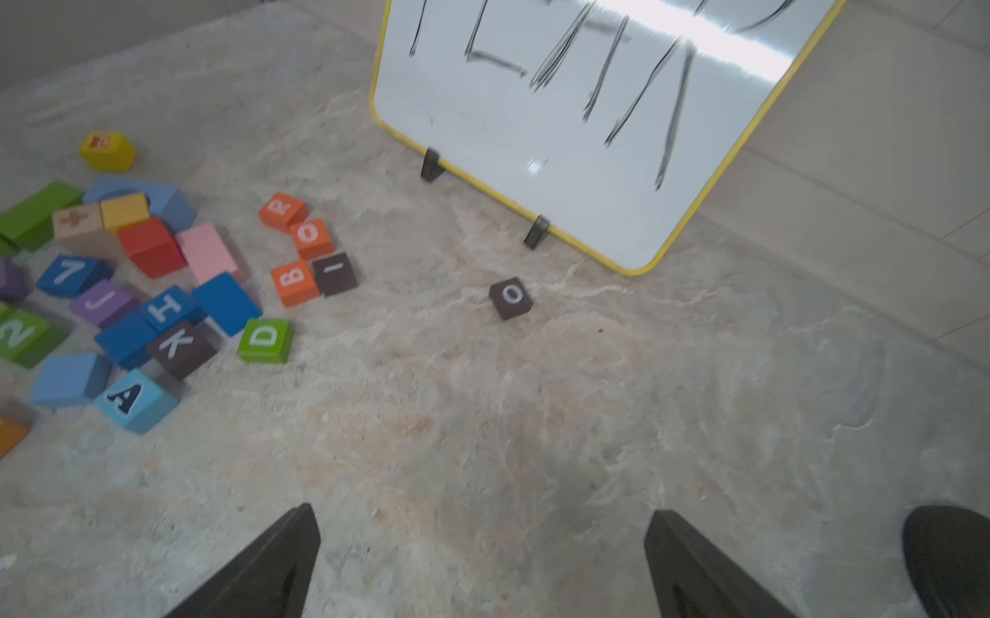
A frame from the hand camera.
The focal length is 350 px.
The range from the camera to the blue block at pixel (135, 402) is two hundred thirty millimetres.
The distance separating the green block at pixel (266, 340) from the fingertips is two hundred forty-four millimetres.
From the hand's current position, the blue block at pixel (135, 402) is to the left.
